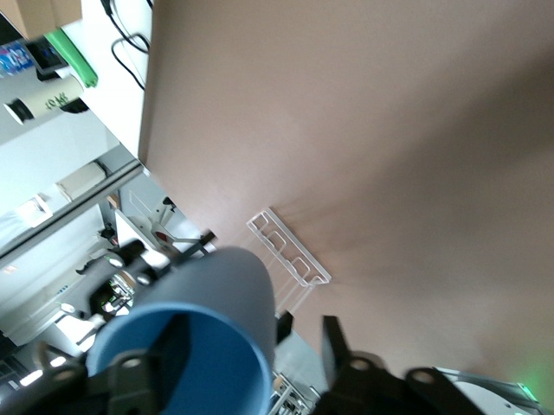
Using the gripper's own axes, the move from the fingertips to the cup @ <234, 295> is 9 millimetres to the left, 24 millimetres up and 15 millimetres back.
